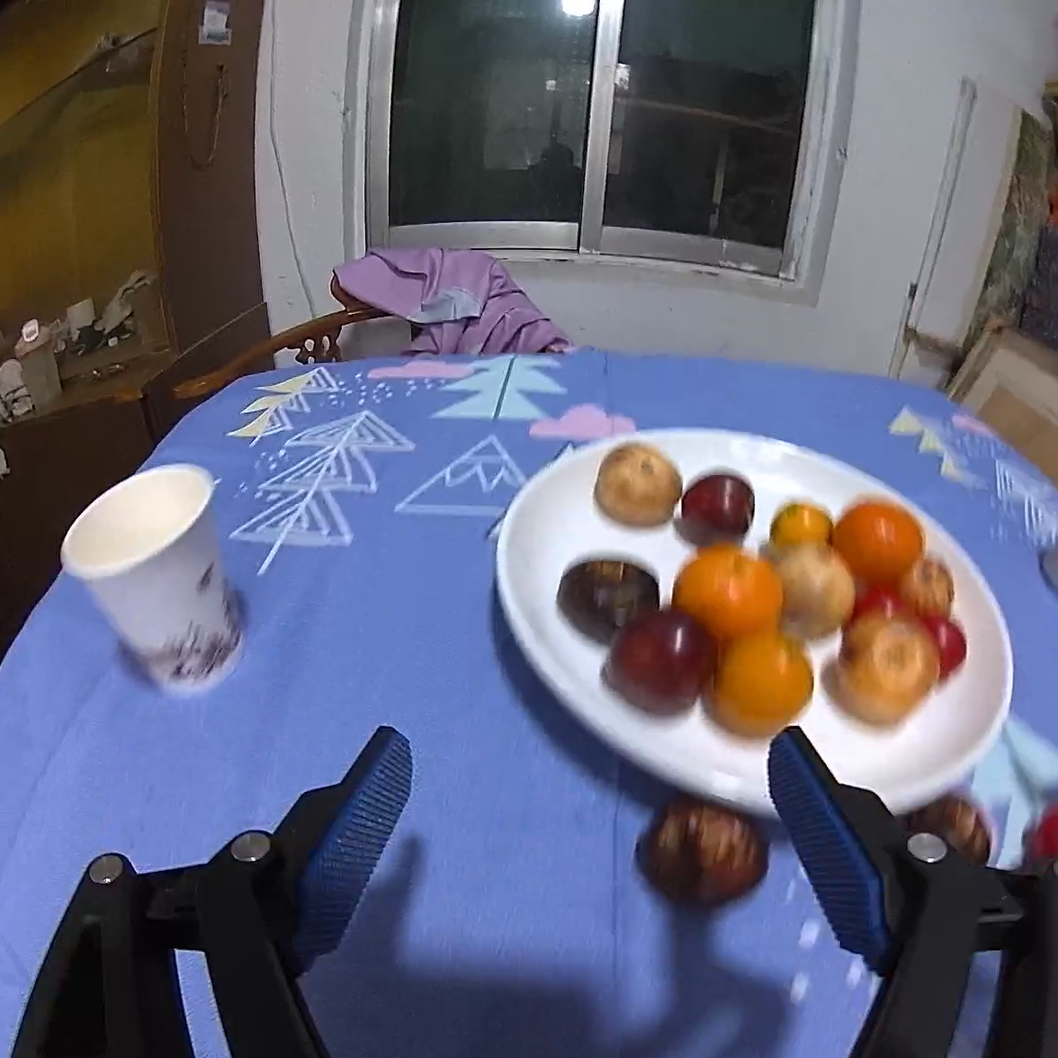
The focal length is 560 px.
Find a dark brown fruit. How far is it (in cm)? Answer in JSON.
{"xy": [703, 851], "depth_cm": 15.8}
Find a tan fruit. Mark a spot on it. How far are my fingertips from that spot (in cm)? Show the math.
Where the fingertips would meet: pixel (586, 737), depth ≈ 13.1 cm
Tan fruit: pixel (637, 484), depth ≈ 28.8 cm
Forward = object depth - fingertip depth = 28.8 - 13.1 = 15.7 cm
Right of the fingertips ≈ 2.6 cm
Down from the fingertips ≈ -9.2 cm
Straight-line distance = √(forward² + right² + down²) = √(15.7² + 2.6² + (-9.2)²) = 18.4 cm
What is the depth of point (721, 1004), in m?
0.136
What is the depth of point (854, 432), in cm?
44.9
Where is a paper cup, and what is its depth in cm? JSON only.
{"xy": [151, 575], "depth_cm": 15.6}
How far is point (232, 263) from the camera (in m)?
0.859
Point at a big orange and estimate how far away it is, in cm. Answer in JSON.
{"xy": [877, 542], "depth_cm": 23.2}
